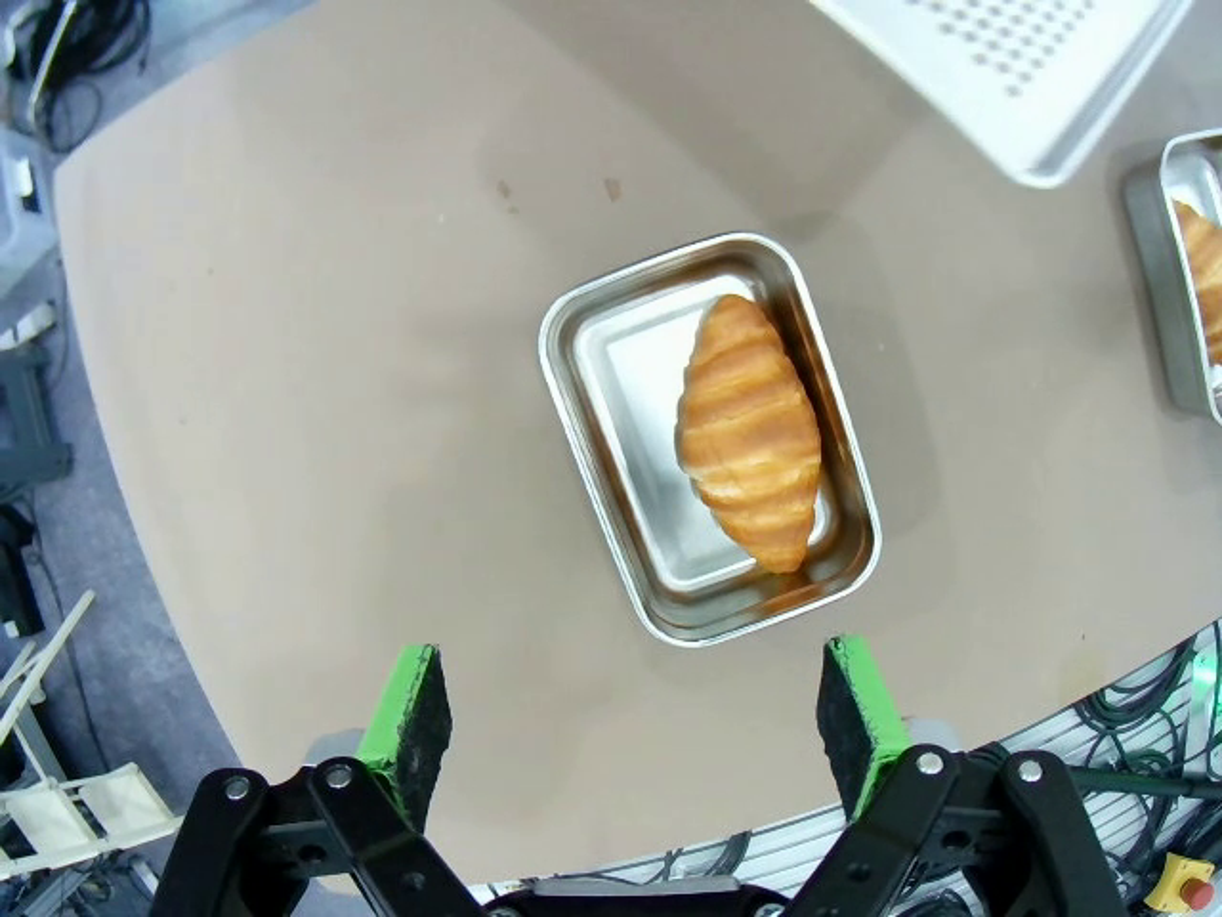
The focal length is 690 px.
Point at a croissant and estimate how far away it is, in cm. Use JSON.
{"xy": [749, 428], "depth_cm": 32.8}
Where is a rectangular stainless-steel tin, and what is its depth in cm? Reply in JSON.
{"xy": [617, 339], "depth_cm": 36.4}
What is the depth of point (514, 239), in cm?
35.7
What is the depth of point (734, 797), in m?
0.41
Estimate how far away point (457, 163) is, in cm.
35.0
